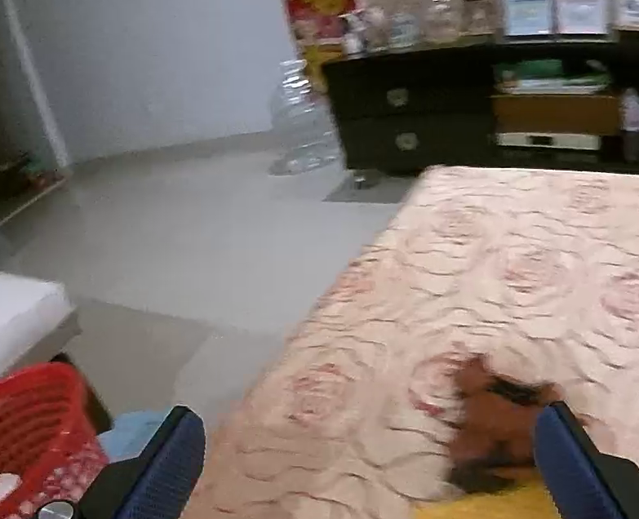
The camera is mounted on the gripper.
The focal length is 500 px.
Input: what depth is point (468, 428) at
Answer in feet. Reply in plain English.
Output: 0.9 feet, roughly.
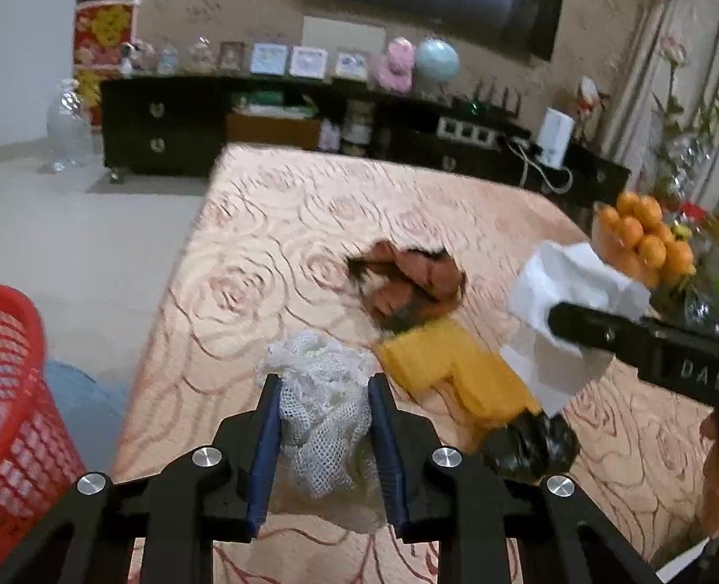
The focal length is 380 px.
Input: what depth is point (62, 161) at
Answer in feet. Reply in plain English.
Output: 4.3 feet, roughly.
